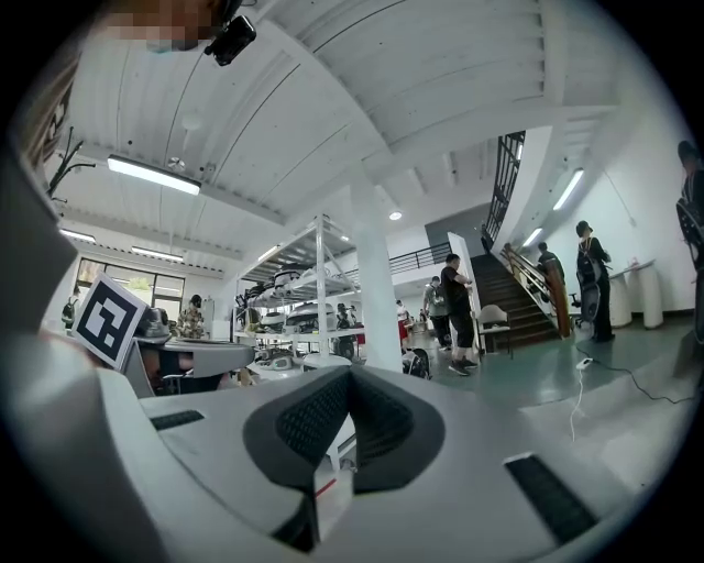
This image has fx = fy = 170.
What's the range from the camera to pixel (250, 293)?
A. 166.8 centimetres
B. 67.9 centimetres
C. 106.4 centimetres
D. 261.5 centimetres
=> A. 166.8 centimetres
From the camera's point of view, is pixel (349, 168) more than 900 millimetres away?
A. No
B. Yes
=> B. Yes
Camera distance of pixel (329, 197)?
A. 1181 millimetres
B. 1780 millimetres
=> B. 1780 millimetres
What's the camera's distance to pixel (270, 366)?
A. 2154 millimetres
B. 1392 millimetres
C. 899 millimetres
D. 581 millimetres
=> B. 1392 millimetres
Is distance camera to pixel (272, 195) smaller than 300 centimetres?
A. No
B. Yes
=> B. Yes
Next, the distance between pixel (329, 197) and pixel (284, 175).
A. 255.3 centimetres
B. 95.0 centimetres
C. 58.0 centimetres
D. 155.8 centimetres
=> C. 58.0 centimetres
